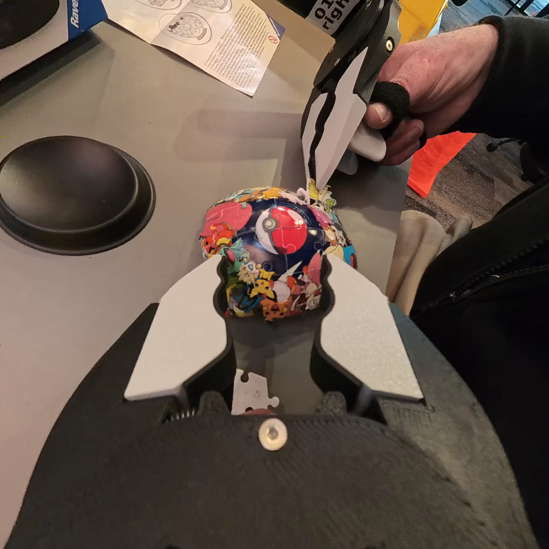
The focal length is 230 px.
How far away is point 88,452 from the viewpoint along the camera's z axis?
0.050 metres

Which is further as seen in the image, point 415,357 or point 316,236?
point 316,236

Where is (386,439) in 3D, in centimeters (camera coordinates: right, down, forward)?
(2.3, 3.5, 4.8)

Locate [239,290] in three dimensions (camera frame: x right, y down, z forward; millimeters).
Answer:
(-21, 9, 140)

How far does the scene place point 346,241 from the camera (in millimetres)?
162

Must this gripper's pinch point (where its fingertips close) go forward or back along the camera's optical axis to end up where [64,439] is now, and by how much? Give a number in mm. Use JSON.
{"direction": "back", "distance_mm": 91}

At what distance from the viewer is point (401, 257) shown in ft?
0.836

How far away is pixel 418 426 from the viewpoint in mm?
54

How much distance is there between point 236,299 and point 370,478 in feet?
0.363

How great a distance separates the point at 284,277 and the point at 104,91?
8.51 inches

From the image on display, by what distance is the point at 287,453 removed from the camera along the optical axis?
0.152 ft

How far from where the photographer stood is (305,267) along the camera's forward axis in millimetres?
139

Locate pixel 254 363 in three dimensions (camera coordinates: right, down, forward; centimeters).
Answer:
(-1.4, 6.2, 15.9)

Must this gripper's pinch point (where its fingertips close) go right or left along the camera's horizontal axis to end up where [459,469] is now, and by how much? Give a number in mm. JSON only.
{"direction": "right", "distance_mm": 38}

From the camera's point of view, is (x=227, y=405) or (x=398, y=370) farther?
(x=227, y=405)

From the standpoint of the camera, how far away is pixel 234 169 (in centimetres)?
20.5

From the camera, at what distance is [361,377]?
0.064 metres

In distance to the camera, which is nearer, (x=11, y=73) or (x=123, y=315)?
(x=123, y=315)

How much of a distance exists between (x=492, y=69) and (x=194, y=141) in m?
0.260

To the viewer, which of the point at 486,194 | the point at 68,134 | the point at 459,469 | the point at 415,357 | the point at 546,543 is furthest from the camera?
the point at 486,194

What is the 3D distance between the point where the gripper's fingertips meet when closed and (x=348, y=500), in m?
0.115

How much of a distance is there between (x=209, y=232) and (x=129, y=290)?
6.4cm

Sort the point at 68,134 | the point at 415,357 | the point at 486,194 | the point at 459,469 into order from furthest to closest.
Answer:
the point at 486,194
the point at 68,134
the point at 415,357
the point at 459,469

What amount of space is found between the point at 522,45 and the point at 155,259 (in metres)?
0.334

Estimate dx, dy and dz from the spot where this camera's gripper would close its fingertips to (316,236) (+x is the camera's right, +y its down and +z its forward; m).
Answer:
(0.026, -0.014, 0.001)

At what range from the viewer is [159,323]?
8.1 cm
